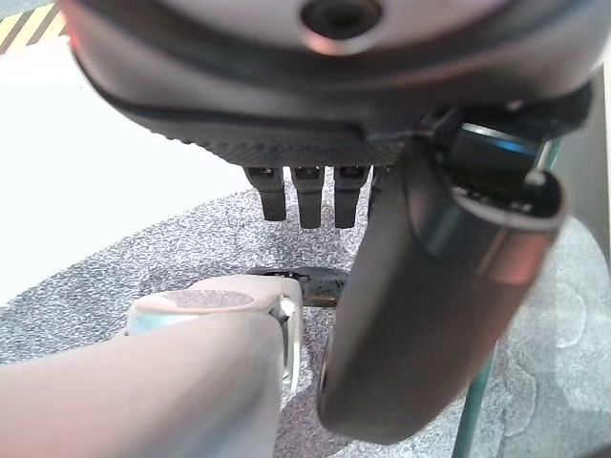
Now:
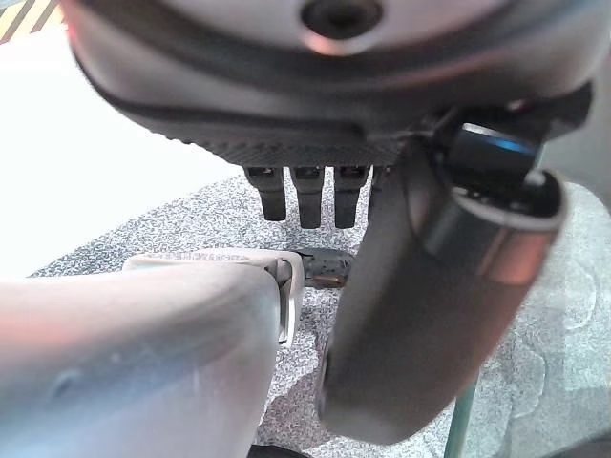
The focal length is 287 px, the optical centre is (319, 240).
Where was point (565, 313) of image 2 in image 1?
[556, 333]
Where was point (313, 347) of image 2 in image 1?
[308, 367]
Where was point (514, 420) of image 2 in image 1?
[506, 439]
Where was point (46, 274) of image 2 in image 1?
[38, 292]
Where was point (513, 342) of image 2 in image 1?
[505, 361]
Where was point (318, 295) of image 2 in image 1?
[314, 314]
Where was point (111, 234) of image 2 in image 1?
[105, 251]
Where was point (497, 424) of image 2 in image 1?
[490, 443]
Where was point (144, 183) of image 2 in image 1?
[140, 200]
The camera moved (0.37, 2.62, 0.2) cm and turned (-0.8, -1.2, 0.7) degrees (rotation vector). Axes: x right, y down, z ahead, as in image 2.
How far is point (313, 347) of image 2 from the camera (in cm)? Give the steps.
Same point in image 1: (308, 367)
Lens distortion: small
Without the rotation = (308, 367) rotated by (0.8, 1.2, -0.7) degrees = (316, 362)
Disparity in y = 362 − 347 = 15 px
Pixels from centre = 362 − 240 = 122 px
Depth = (focal length × move down − pixels from centre × move ahead) ÷ disparity = (287 × 2.62 − 122 × 0.2) ÷ 15 = (751.94 − 24.4) ÷ 15 = 727.54 ÷ 15 = 48.5 cm
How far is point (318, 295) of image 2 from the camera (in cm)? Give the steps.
Same point in image 1: (314, 314)
Lens distortion: small
Without the rotation = (314, 314) rotated by (0.8, 1.2, -0.7) degrees = (321, 310)
Disparity in y = 310 − 295 = 15 px
Pixels from centre = 310 − 240 = 70 px
Depth = (focal length × move down − pixels from centre × move ahead) ÷ disparity = (287 × 2.62 − 70 × 0.2) ÷ 15 = (751.94 − 14) ÷ 15 = 737.94 ÷ 15 = 49.2 cm
